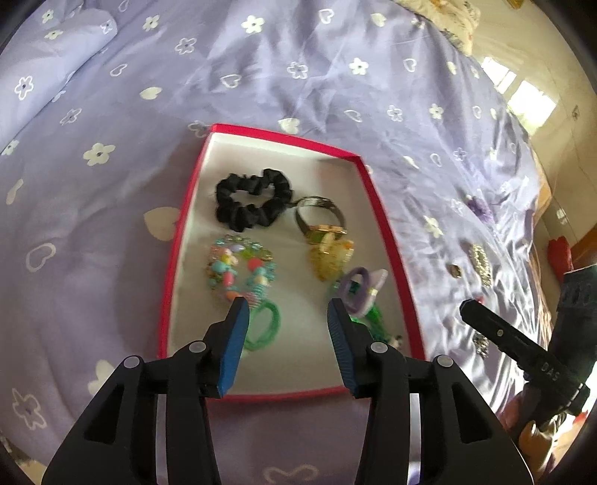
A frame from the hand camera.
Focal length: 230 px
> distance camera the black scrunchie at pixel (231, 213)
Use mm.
202 mm.
